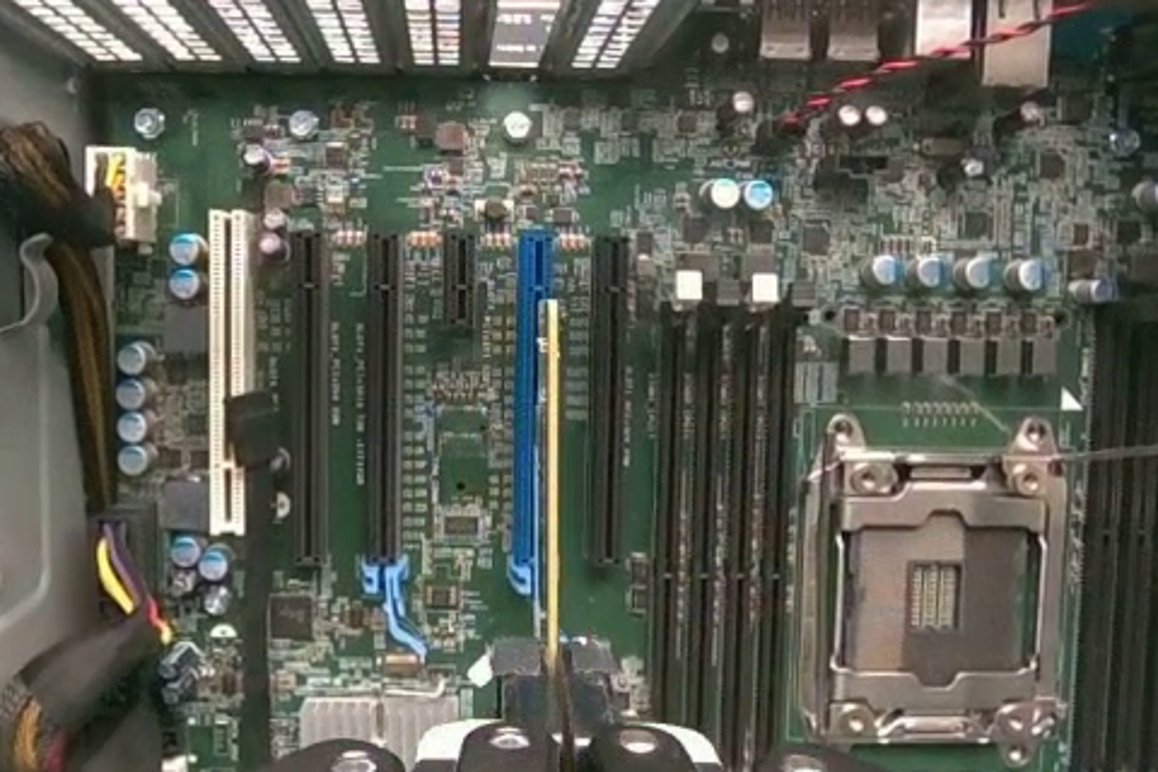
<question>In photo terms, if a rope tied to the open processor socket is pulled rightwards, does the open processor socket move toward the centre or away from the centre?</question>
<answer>away from the centre</answer>
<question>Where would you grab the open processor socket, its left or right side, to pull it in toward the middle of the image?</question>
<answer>left</answer>
